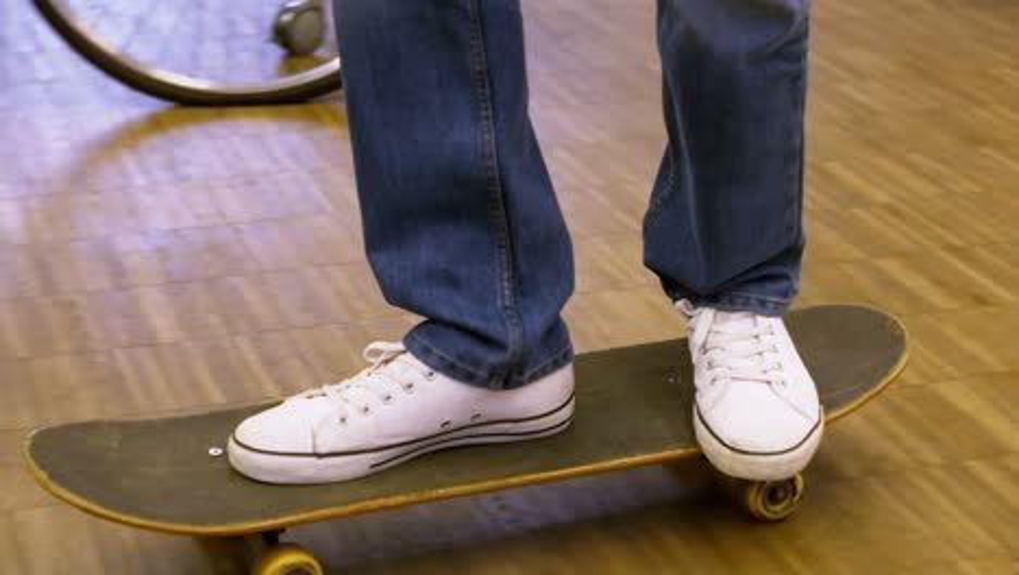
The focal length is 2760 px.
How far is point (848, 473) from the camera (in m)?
2.531
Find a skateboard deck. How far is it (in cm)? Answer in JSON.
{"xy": [599, 443], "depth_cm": 238.6}
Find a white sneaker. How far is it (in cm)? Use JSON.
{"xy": [390, 421], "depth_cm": 233.3}
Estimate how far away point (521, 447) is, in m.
2.383
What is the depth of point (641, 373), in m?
2.517
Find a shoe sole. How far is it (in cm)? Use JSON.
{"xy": [388, 456], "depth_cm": 234.0}
